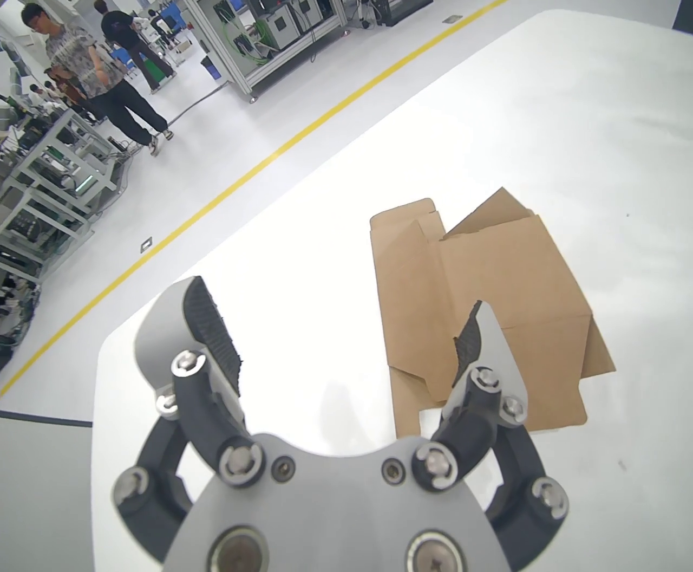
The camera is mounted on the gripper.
How far is it from the surface at 227,397 over to the surface at 252,89?
(a) 674.5 centimeters (b) 337.2 centimeters (c) 168.5 centimeters
=> (b) 337.2 centimeters
Please tell me the depth of the surface at 494,164 as seen from the camera.
(a) 29.2 centimeters (b) 3.7 centimeters (c) 7.3 centimeters (d) 14.6 centimeters
=> (a) 29.2 centimeters
What's the length of the vector from the carton @ 476,281 to the surface at 236,218?
(a) 82.3 centimeters (b) 173.8 centimeters
=> (b) 173.8 centimeters
Not the pixel distance, the real one: how far is the surface at 357,403 from the surface at 116,227?
(a) 326.4 centimeters (b) 42.6 centimeters (c) 84.0 centimeters (d) 165.6 centimeters
=> (a) 326.4 centimeters
